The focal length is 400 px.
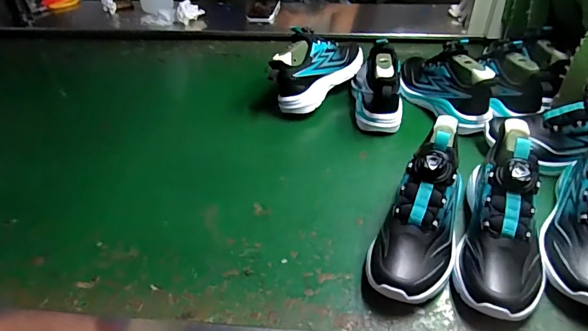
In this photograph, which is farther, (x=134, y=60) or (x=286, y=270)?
(x=134, y=60)

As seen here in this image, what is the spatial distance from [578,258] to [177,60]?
3.070ft

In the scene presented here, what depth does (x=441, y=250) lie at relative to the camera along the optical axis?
1.561ft

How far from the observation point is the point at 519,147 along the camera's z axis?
1.557ft

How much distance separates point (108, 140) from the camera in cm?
123.9

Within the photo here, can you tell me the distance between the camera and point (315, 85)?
75.5 cm

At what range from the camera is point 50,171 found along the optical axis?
1.29m

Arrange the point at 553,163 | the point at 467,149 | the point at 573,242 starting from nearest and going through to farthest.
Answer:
the point at 573,242 → the point at 553,163 → the point at 467,149

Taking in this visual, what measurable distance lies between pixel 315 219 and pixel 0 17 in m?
1.46

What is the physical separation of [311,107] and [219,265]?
36.2cm

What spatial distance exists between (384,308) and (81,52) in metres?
1.01

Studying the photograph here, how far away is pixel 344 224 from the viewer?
568 mm

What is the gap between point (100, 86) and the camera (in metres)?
1.14

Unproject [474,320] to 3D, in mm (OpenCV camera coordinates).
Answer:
(205, 176, 452)

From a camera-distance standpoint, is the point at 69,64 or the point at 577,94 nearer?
the point at 577,94

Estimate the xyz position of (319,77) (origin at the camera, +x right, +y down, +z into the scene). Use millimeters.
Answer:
(48, -168, 758)

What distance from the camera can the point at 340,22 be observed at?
4.278ft

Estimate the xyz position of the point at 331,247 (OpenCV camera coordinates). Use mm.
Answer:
(51, 110, 538)

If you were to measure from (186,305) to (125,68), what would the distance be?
80.7 cm

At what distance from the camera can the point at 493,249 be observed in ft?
1.51

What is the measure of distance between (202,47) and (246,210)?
0.58 meters

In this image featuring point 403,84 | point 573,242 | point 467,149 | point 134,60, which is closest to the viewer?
point 573,242

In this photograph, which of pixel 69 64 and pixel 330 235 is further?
pixel 69 64
